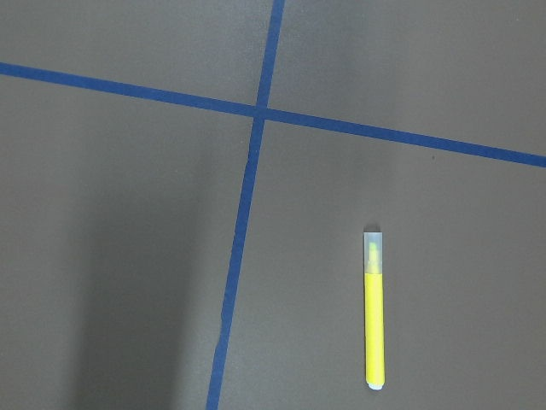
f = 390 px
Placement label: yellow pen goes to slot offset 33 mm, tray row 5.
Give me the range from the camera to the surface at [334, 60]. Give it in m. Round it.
I'd say 0.35 meters.
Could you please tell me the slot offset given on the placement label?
The slot offset on the label is 33 mm.
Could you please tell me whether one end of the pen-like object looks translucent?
Yes, one end of it looks translucent.
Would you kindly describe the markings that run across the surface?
Two blue lines run across the surface and cross each other.
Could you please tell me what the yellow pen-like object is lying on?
A plain grey surface.
